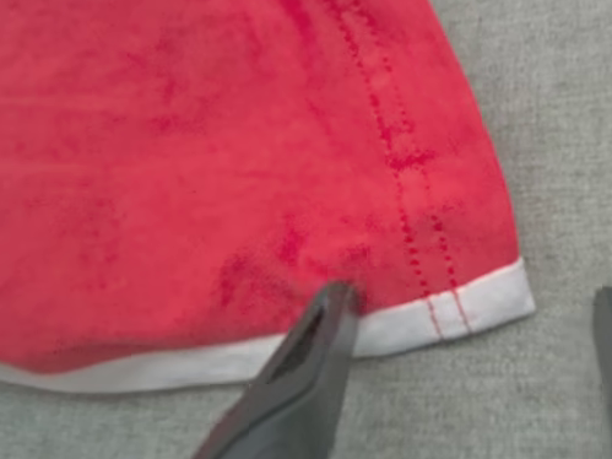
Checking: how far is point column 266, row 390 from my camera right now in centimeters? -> about 8.4 centimetres
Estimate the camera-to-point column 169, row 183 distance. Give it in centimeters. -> about 12.7 centimetres
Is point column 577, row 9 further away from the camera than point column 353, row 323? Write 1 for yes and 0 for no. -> 1
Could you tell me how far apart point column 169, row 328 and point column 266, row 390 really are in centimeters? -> about 3.6 centimetres
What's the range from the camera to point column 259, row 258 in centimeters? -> about 11.4 centimetres
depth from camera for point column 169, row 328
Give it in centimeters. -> about 11.5 centimetres
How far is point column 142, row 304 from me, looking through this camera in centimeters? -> about 11.8 centimetres
